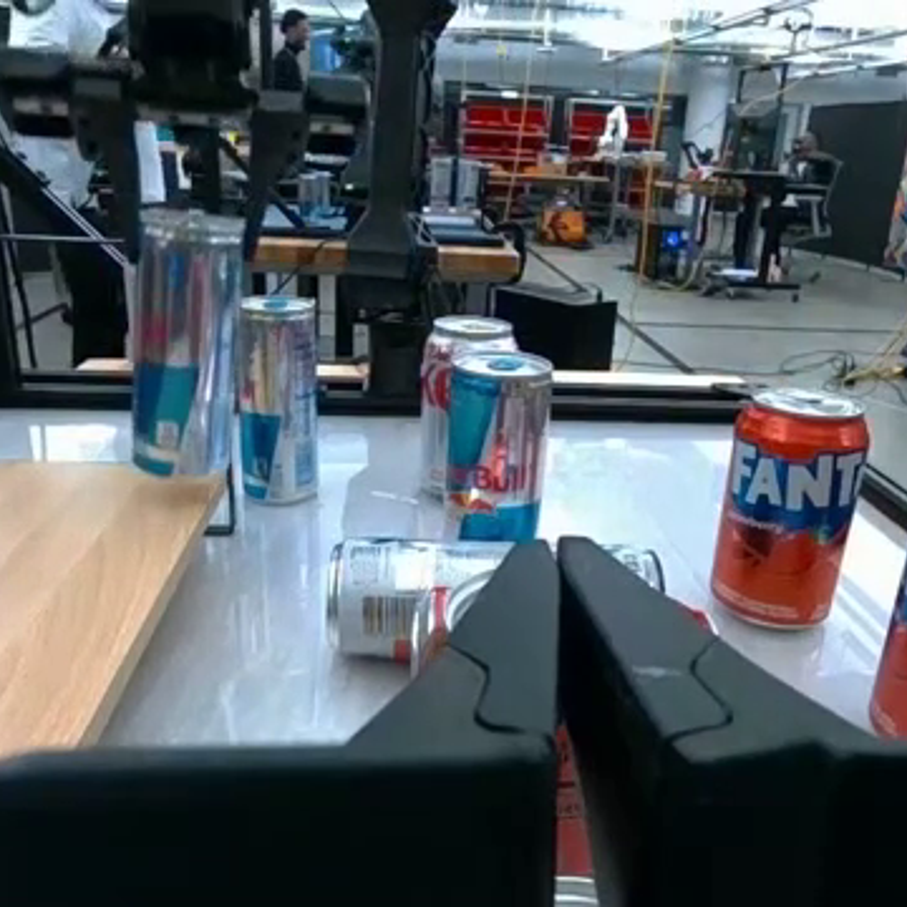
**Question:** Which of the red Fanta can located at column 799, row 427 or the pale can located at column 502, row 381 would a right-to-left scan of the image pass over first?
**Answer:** the red Fanta can

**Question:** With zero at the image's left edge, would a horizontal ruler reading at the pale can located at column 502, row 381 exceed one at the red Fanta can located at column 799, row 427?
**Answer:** no

